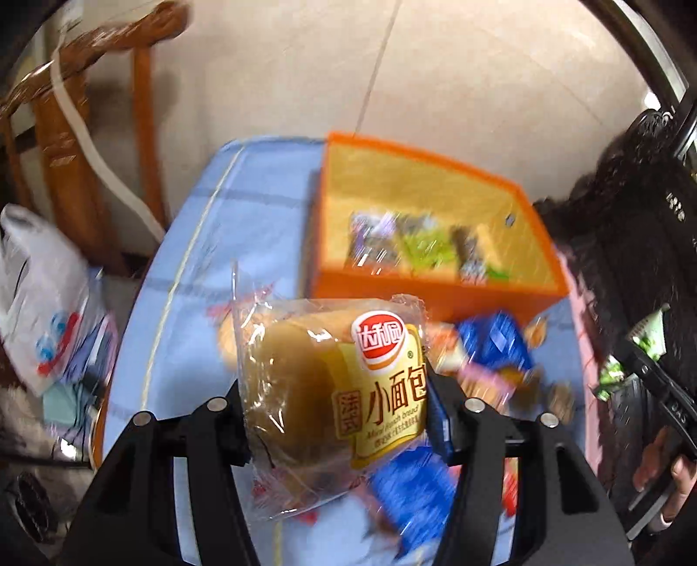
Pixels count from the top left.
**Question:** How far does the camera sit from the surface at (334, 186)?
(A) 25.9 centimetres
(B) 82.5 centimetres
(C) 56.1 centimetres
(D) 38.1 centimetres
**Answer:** (D)

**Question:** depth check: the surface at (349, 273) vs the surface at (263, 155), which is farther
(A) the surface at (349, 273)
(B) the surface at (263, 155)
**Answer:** (B)

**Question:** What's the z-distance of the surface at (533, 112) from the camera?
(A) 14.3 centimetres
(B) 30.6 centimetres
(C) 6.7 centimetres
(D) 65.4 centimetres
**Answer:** (B)

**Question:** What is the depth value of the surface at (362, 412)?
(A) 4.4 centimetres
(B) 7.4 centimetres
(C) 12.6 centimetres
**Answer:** (B)

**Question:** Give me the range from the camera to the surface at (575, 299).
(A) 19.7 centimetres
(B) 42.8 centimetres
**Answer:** (B)

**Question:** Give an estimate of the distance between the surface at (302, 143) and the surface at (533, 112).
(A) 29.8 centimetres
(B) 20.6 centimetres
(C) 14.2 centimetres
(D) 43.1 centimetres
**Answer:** (D)

